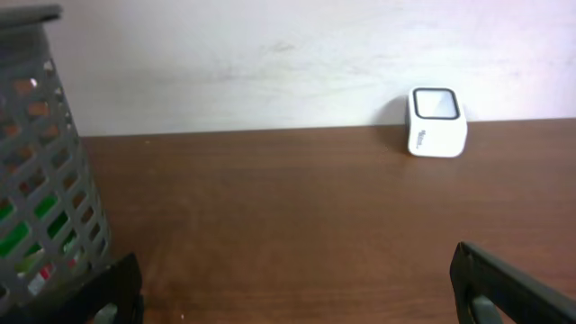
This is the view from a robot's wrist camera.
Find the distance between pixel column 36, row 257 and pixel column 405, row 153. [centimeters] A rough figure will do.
around 52 centimeters
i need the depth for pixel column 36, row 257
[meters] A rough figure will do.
around 0.22 meters
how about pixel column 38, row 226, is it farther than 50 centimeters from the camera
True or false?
false
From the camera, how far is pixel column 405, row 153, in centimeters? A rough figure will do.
around 54 centimeters
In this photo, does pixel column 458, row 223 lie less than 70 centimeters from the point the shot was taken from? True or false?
true
